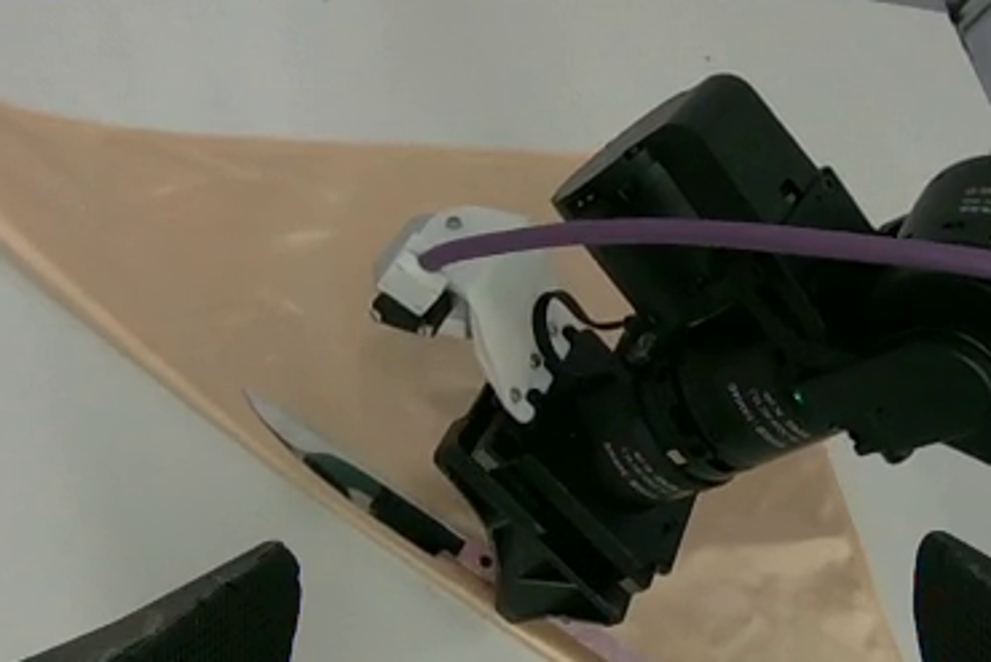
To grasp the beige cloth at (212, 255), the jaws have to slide left.
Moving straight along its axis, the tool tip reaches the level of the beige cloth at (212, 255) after 28.5 cm.
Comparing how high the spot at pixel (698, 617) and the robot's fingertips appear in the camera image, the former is lower.
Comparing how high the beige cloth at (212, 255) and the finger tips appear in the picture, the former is higher.
